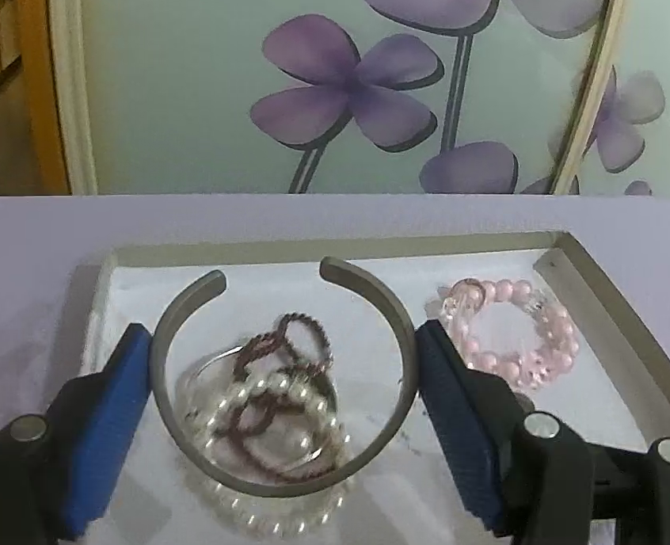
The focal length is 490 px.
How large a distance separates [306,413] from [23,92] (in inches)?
112.01

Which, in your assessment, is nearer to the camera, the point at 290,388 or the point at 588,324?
the point at 290,388

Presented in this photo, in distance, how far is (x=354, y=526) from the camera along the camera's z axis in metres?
0.18

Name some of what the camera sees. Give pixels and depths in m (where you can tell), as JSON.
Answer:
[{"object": "pink bead bracelet", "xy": [512, 337]}, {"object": "open grey cuff bangle", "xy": [279, 474]}, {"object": "shallow white tray", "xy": [632, 352], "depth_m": 0.255}]

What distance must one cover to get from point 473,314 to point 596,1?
66.1 centimetres

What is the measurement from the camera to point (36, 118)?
1.743 ft

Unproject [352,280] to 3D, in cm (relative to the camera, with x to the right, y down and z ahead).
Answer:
(0.5, 0.2, 13.5)

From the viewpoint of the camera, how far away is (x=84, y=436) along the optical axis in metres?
0.07

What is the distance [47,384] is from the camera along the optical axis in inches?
7.80

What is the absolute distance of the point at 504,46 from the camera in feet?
2.11

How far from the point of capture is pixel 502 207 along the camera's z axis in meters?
0.38

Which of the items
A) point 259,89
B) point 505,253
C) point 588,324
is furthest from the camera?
point 259,89

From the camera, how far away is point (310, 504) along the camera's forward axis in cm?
18.1

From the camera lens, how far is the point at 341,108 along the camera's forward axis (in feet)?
2.17

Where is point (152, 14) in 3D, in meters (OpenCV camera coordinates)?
(-0.223, -0.317, 0.510)

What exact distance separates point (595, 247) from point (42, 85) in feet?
2.11

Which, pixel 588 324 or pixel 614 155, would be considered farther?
pixel 614 155

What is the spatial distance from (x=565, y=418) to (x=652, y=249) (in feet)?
0.77
